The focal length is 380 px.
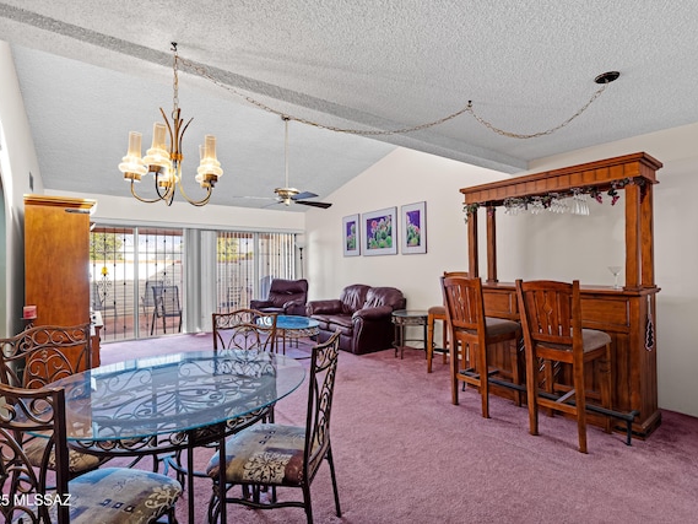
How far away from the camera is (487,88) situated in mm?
2541

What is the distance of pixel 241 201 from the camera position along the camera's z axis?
7135mm

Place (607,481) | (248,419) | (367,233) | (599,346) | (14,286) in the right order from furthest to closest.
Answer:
(367,233) > (14,286) > (599,346) > (607,481) > (248,419)

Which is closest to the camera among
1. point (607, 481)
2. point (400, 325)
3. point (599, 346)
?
point (607, 481)

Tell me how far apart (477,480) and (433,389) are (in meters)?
1.55

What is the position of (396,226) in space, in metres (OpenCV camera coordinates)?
(0.75, -0.55, 5.95)

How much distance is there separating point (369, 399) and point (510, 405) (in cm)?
123

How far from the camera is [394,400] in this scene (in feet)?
11.3

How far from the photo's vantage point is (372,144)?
563 centimetres

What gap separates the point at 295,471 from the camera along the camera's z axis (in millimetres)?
1589

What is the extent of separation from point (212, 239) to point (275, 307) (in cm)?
176

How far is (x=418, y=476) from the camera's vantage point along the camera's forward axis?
7.28ft

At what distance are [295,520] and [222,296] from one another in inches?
237

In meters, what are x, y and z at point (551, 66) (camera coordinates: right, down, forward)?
(1.20, -1.15, 2.24)

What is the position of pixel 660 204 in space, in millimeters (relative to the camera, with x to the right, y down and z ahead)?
(2690, -496, 3243)

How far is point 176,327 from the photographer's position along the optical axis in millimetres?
7007

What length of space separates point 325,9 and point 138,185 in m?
5.39

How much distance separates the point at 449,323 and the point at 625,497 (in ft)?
5.31

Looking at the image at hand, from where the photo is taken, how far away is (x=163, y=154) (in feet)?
7.23

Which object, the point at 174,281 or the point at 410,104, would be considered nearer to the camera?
the point at 410,104

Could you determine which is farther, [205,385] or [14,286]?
[14,286]

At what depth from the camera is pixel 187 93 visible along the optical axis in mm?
3995
